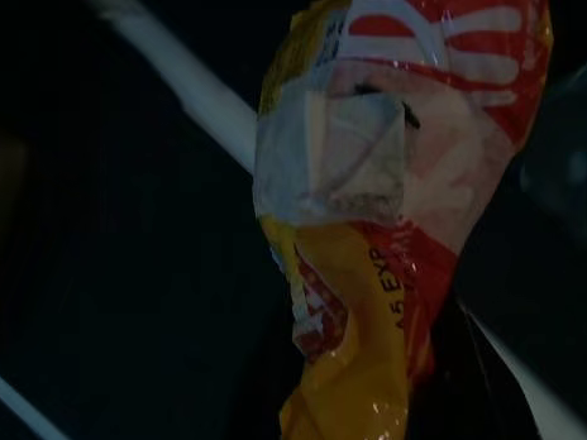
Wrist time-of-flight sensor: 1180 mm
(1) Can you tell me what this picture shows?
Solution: A dim close-up shows a crumpled red and yellow plastic packet with white lettering and a pale patch, in front of a dark background crossed by pale stripes.
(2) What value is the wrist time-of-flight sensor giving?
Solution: The wrist time-of-flight sensor reads 1180 mm.
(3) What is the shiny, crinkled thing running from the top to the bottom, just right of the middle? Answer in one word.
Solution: Wrapper
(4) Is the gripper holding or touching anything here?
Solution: It seems to be touching or holding a crumpled plastic packet, though the dim light makes the contact hard to confirm.
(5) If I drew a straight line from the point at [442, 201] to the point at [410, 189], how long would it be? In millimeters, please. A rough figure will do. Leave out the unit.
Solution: 5
